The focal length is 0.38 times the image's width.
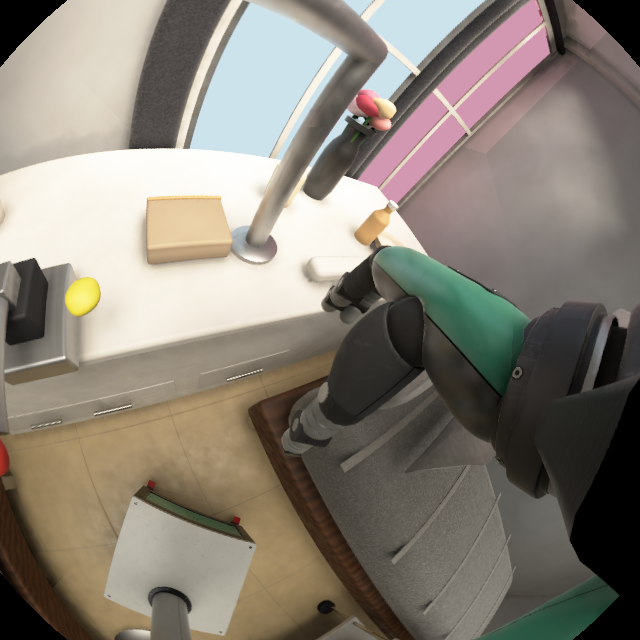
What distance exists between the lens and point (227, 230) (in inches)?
18.36

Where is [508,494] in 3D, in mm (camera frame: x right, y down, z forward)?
(1457, 1348, 1150)

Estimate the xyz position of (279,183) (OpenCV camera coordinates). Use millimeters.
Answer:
(-74, -249, 397)

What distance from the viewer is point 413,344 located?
8.9 cm

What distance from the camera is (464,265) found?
4.434 ft

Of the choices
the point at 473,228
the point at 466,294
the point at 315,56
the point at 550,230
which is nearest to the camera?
the point at 466,294

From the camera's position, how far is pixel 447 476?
77.6 cm

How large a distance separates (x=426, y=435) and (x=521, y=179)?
1.472 metres

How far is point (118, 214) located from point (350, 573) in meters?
1.464

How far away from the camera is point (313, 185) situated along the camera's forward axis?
750mm

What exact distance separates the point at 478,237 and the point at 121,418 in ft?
7.005

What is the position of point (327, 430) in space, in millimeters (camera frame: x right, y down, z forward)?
(4, 65, 134)

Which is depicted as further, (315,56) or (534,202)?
(534,202)

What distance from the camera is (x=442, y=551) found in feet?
1.902

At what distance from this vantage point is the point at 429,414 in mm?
883

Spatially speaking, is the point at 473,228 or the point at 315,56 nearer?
the point at 315,56

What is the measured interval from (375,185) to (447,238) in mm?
580

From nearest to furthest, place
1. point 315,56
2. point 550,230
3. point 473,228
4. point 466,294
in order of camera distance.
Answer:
point 466,294 < point 315,56 < point 550,230 < point 473,228

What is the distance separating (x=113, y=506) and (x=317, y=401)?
1.232 m

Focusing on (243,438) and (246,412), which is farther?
(246,412)

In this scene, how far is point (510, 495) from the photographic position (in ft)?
3.723

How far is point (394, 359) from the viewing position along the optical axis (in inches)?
3.70

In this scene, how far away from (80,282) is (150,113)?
26.94 inches
